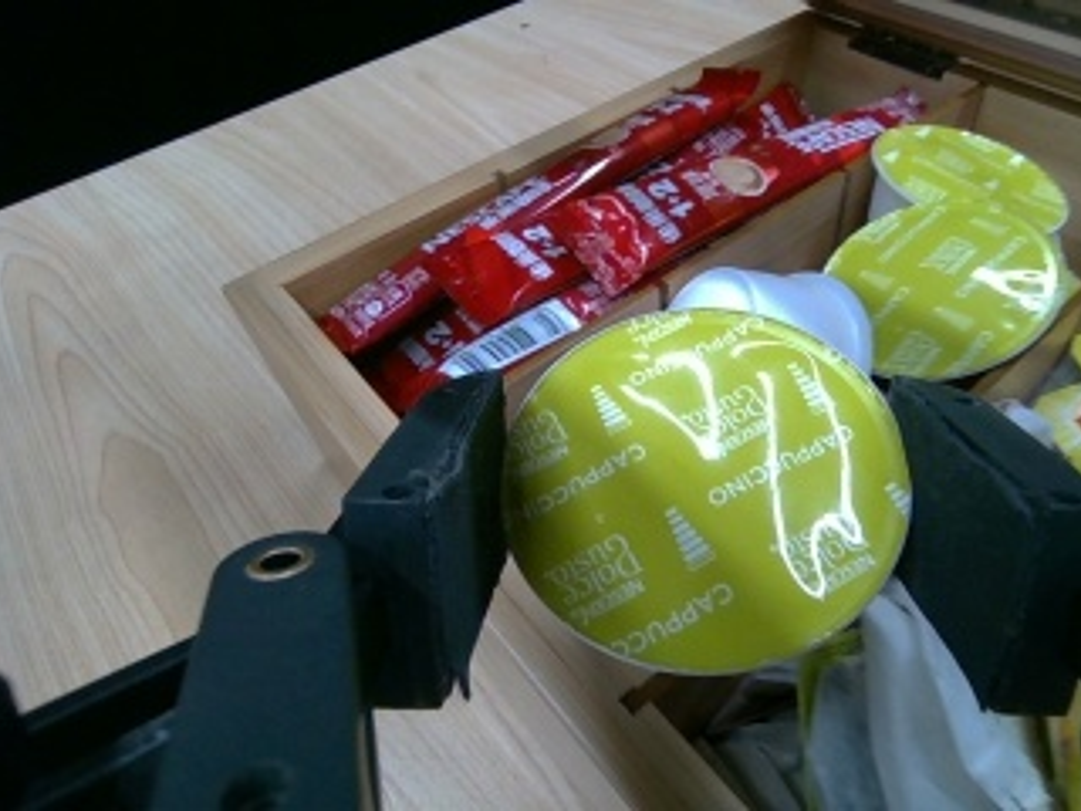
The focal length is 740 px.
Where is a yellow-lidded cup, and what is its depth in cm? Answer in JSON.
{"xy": [707, 471], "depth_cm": 8.1}
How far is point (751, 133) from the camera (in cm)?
23.5
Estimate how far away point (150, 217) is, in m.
0.335
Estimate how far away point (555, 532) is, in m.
0.082
